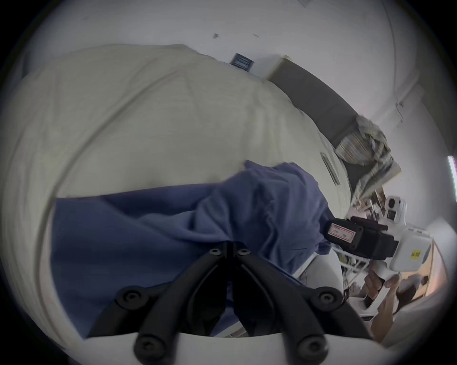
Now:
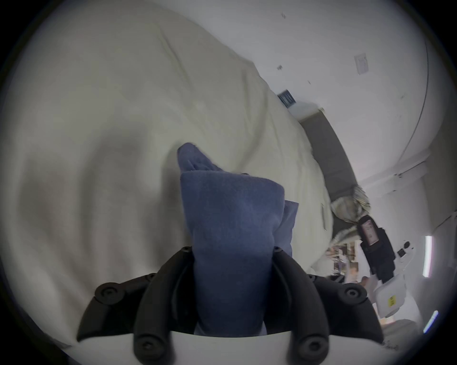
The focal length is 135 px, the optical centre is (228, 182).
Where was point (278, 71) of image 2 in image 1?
[216, 40]
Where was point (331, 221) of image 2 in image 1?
[343, 170]
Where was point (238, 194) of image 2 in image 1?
moved
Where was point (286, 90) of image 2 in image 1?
[237, 54]
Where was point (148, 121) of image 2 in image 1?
out of view
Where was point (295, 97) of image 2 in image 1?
[250, 57]
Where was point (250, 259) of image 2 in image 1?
moved
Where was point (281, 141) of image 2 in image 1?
[203, 89]
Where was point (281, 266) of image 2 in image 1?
on the gripper
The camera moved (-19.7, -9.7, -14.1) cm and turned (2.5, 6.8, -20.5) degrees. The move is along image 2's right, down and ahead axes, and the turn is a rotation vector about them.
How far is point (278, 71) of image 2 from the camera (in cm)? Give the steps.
Match in image 1: (216, 40)
Lens distortion: too large to triangulate
Depth: about 78.3 cm
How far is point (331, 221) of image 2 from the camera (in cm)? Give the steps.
Match in image 1: (343, 170)
Lens distortion: too large to triangulate
Depth: about 74.1 cm
